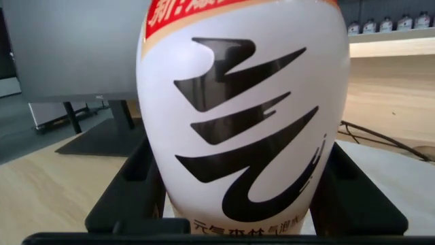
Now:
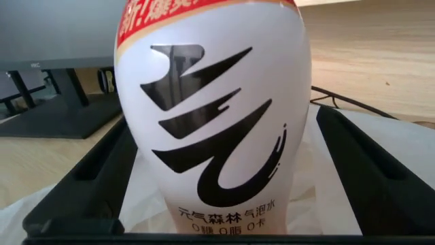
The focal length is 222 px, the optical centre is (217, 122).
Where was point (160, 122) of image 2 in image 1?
moved
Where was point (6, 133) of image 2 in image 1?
[73, 151]
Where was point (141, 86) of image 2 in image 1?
moved
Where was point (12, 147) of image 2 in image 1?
[80, 163]
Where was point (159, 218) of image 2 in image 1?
hidden
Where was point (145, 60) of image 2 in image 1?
moved
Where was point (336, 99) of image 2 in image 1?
[348, 127]
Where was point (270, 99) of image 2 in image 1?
moved
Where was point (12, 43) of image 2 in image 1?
[81, 79]
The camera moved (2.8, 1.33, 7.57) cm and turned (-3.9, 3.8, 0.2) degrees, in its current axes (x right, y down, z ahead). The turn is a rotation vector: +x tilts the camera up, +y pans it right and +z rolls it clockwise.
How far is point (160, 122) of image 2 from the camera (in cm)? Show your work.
In image 1: it moved, so can't triangulate
Depth by eye ≈ 6.3 cm
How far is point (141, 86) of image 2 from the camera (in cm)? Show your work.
In image 1: it moved, so can't triangulate
Depth by eye ≈ 6.1 cm
